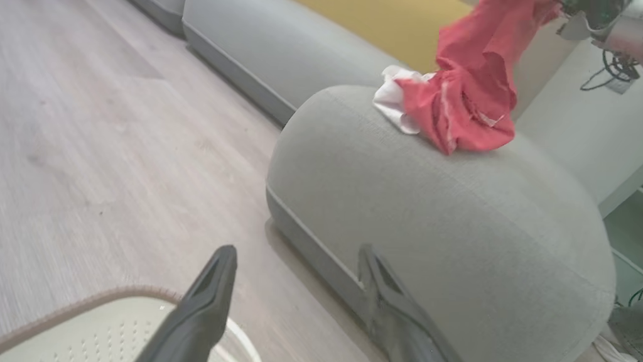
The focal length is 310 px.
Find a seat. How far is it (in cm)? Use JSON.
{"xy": [441, 239], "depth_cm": 43.6}
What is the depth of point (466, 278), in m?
0.421
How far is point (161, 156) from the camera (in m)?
0.787
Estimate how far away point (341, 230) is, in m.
0.537
